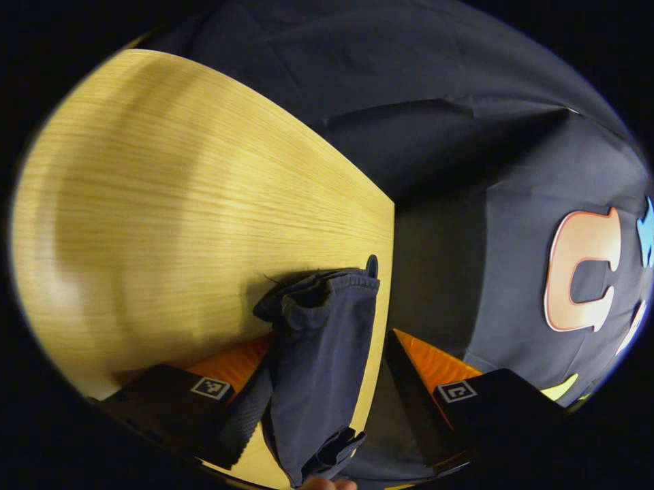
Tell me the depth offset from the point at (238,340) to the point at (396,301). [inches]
11.6 inches
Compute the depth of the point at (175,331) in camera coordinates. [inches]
3.4 inches
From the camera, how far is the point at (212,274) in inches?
4.4 inches
